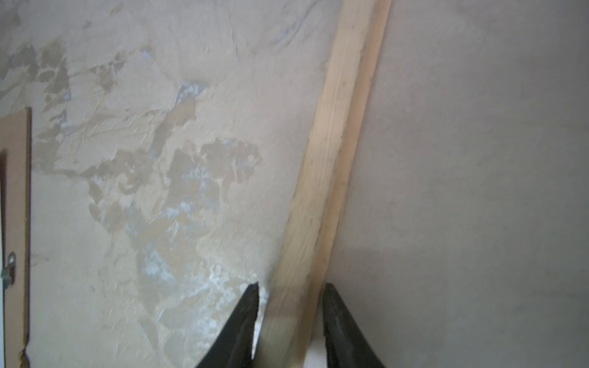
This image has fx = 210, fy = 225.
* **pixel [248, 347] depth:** 2.9 in
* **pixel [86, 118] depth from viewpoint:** 5.9 in
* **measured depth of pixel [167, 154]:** 5.1 in
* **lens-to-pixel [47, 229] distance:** 5.8 in
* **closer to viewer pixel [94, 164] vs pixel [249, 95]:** pixel [249, 95]
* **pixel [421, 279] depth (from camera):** 3.5 in
